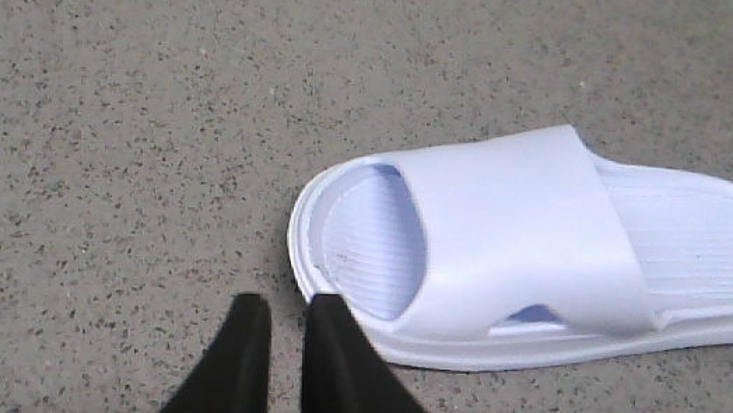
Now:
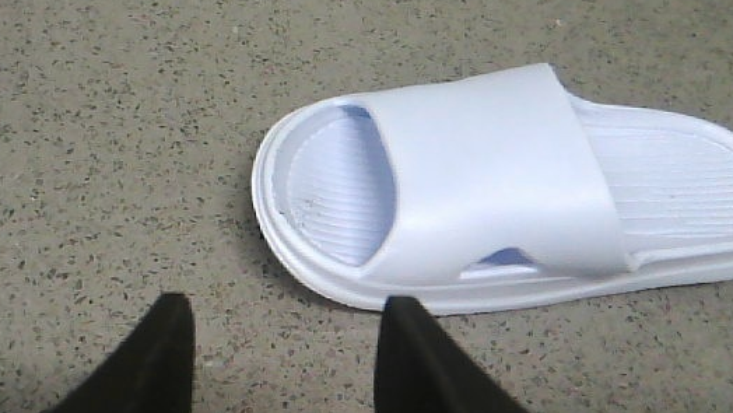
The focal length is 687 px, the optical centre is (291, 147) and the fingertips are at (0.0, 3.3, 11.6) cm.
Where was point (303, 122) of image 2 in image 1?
[336, 179]
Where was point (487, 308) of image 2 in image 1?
[517, 365]
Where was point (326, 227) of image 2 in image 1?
[359, 282]
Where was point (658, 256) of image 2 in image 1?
[684, 316]
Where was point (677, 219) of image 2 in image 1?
[703, 278]
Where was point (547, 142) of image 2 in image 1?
[572, 201]
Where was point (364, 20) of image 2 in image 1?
[393, 82]
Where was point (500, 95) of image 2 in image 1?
[525, 155]
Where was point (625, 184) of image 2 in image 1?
[650, 243]
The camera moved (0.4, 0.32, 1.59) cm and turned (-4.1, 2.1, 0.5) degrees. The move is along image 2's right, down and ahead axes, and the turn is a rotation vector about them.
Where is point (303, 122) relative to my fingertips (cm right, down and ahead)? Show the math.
In image 1: (336, 179)
Lens distortion: small
With the camera's turn undone = (336, 179) rotated by (4.1, -2.1, -0.5) degrees = (311, 130)
Parallax in x = 311 − 303 = 8 px, too small to triangulate
Depth ≈ 27.3 cm
Right of the camera = (x − centre x) × depth / focal length = (303 − 291) × 27.3 / 687 = 0.5 cm
Down from the camera = (y − centre y) × depth / focal length = (122 − 147) × 27.3 / 687 = -1.0 cm
From the fingertips = (right, down, depth) − fingertips = (0.5, -1.0, 27.3) − (0.0, 3.3, 11.6) = (0.5, -4.3, 15.7) cm
Between the fingers? no
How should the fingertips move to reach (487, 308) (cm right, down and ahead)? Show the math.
In image 1: (517, 365)
Lens distortion: small
With the camera's turn undone = (517, 365) rotated by (4.1, -2.1, -0.5) degrees = (487, 308)
Parallax in x = 487 − 487 = 0 px, too small to triangulate
Depth ≈ 26.7 cm
Right of the camera = (x − centre x) × depth / focal length = (487 − 291) × 26.7 / 687 = 7.6 cm
Down from the camera = (y − centre y) × depth / focal length = (308 − 147) × 26.7 / 687 = 6.3 cm
From the fingertips = (right, down, depth) − fingertips = (7.6, 6.3, 26.7) − (0.0, 3.3, 11.6) = (7.6, 3.0, 15.1) cm
Between the fingers? no
